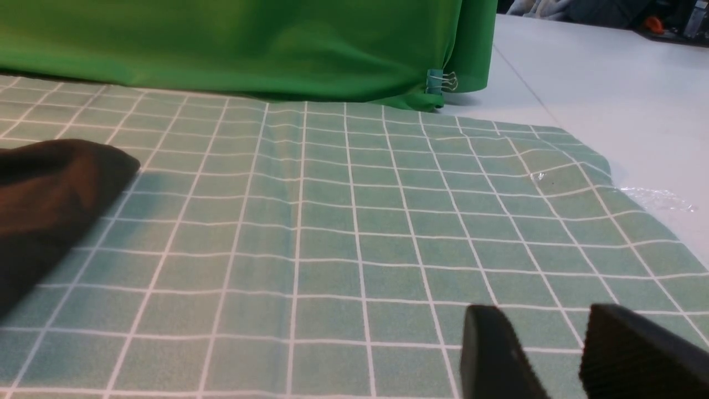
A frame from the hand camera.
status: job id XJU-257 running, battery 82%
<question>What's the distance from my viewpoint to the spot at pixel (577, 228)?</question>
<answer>48.4 cm</answer>
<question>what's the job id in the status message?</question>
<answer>XJU-257</answer>
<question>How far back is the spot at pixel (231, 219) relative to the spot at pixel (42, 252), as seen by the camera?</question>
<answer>7.8 cm</answer>
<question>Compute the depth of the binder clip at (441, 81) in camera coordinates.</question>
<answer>66.8 cm</answer>
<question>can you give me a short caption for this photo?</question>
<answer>a gripper's view over a grid-patterned table covering.</answer>
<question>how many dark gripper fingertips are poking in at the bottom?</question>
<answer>two of them</answer>
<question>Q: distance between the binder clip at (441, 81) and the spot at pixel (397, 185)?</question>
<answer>22.7 cm</answer>
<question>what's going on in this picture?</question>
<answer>a close view across a table covered in a pale green cloth with a white grid, with a bright green cloth hanging behind it, a dark blurry shape on the left and dark gripper tips at the bottom right.</answer>
